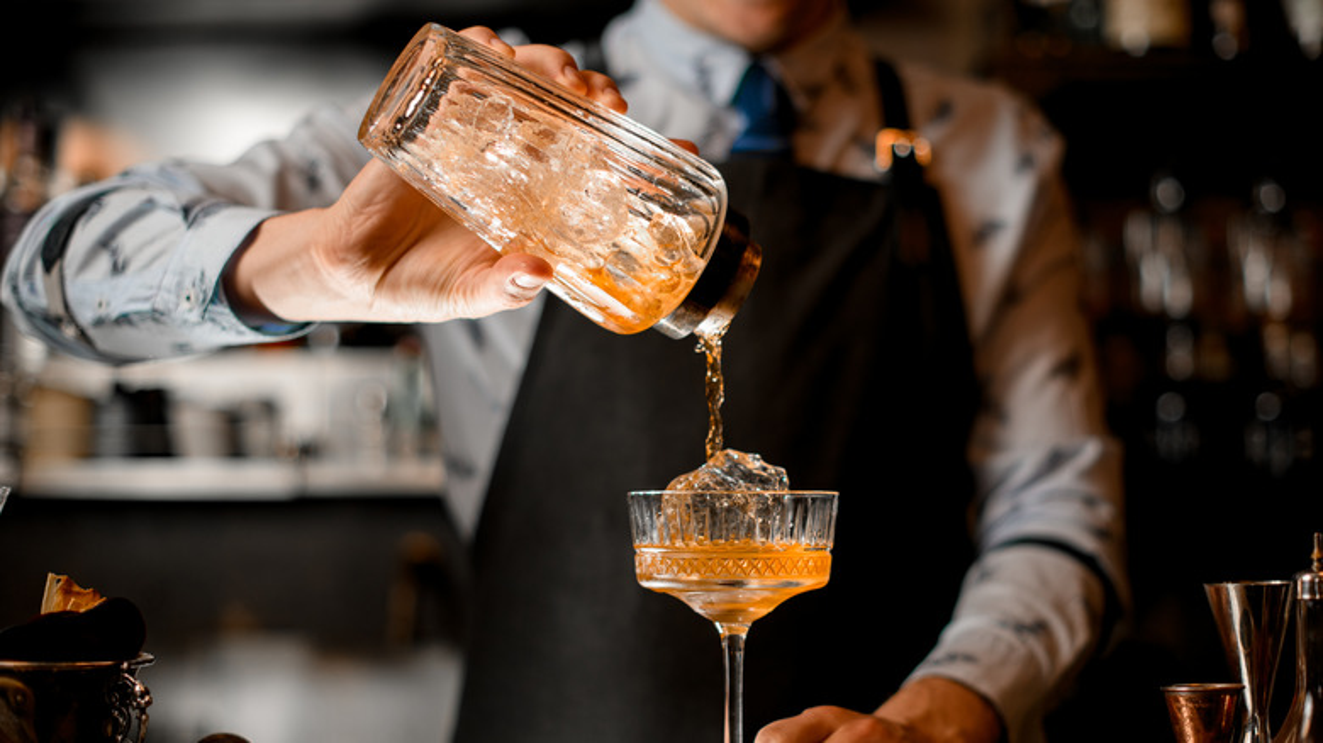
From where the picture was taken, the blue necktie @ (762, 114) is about 49.6 inches away.
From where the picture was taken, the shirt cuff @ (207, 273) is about 37.5 inches away.
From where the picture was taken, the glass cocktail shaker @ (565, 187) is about 31.9 inches away.
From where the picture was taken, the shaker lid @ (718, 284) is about 32.7 inches away.
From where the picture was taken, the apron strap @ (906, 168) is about 48.8 inches away.
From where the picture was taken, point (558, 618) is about 46.1 inches away.
